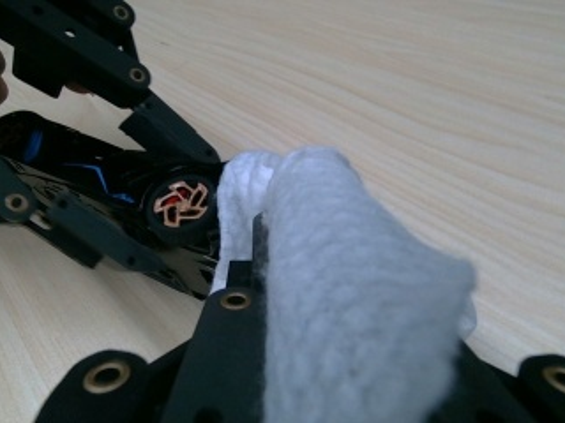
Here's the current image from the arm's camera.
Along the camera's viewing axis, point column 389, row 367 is 5.7 cm out.
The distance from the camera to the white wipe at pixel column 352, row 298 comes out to 6.7 cm.
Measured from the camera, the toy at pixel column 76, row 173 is 11.9 cm away.
